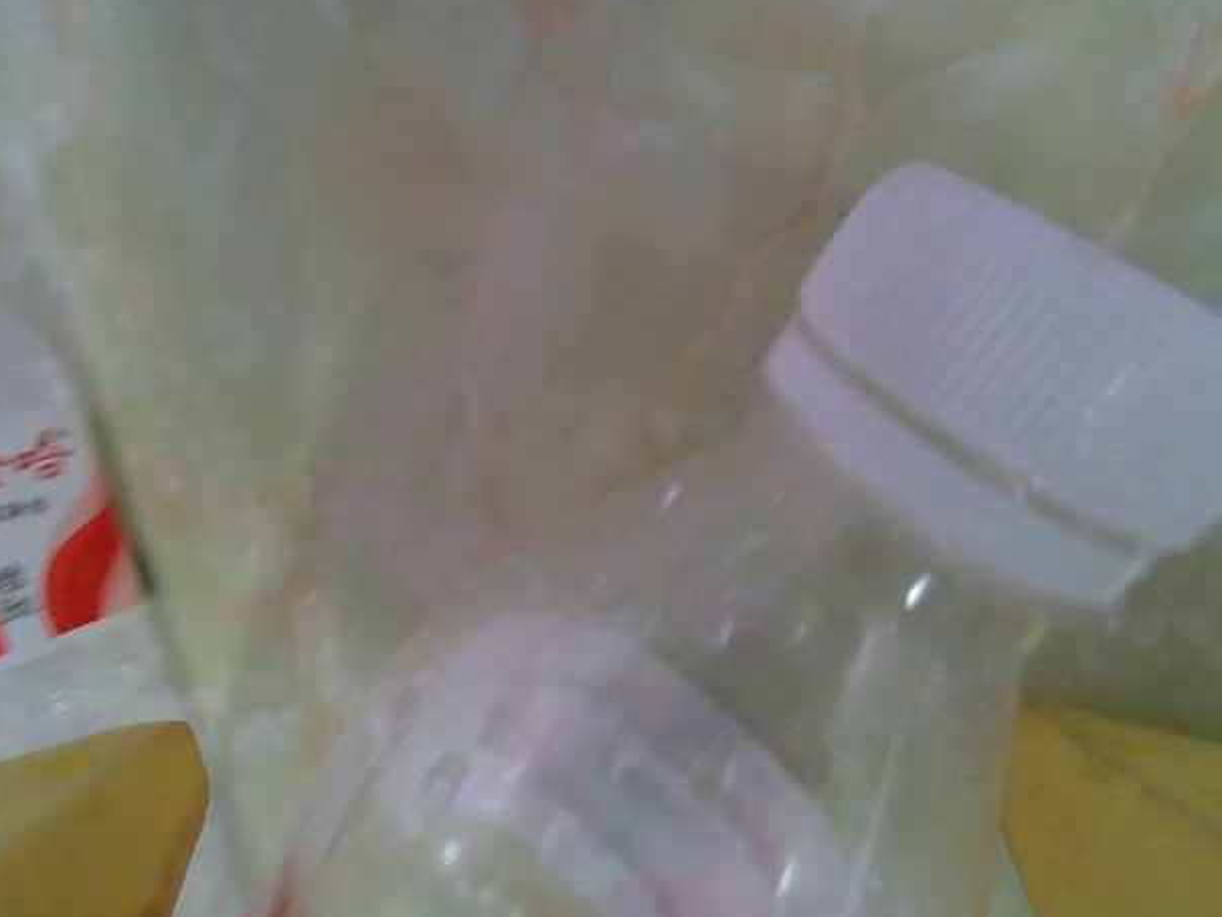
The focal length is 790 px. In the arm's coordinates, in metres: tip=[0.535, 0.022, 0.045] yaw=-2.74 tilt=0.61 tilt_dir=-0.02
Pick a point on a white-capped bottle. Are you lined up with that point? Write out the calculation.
White-capped bottle: at (798, 626)
Spot straight below the gripper: (614, 735)
Error right in the picture: about 0.017 m
Error up in the picture: about 0.011 m
Picture right, in the arm's axes = (cos(yaw), sin(yaw)) = (cos(-2.74), sin(-2.74)) = (-0.920, -0.391)
Picture up, in the arm's axes = (-sin(yaw), cos(yaw)) = (0.391, -0.920)
Move = error right * picture right + error up * picture up = 0.017 * (-0.920, -0.391) + 0.011 * (0.391, -0.920) = (-0.011, -0.017) m
New position = tip + move = (0.535, 0.022) + (-0.011, -0.017) = (0.524, 0.005) m
Distance to move = sqrt((-0.011)^2 + (-0.017)^2) = 0.02025 m
Lined up (within 0.02 m)? 0.02025 >= 0.02, so no
